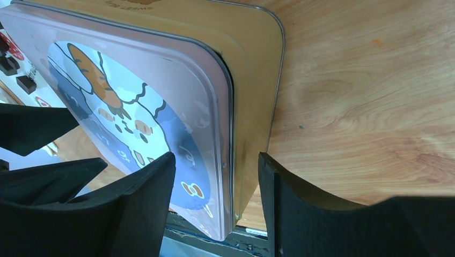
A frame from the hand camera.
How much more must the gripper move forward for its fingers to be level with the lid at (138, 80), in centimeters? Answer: 1.7 cm.
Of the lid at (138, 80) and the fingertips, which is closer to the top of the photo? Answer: The lid at (138, 80).
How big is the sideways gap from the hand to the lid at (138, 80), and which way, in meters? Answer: 0.041 m left.
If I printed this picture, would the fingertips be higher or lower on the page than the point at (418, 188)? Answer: Higher.
